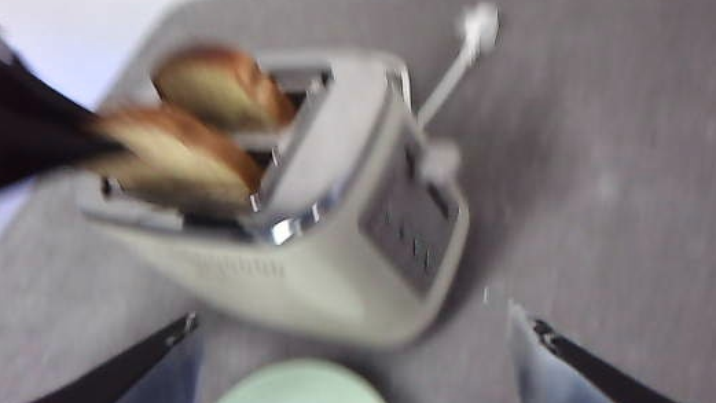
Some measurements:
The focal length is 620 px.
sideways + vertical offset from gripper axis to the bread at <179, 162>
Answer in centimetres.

You'd move 11 centimetres to the left and 4 centimetres down.

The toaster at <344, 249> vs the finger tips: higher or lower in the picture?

In the picture, the toaster at <344, 249> appears higher than the finger tips.

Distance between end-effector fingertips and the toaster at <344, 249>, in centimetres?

23 centimetres.

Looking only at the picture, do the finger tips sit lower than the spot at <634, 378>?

No.

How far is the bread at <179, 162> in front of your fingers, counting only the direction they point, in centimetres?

24 centimetres.

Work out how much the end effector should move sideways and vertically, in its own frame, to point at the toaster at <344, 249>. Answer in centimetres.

1 centimetre to the left and 8 centimetres down.

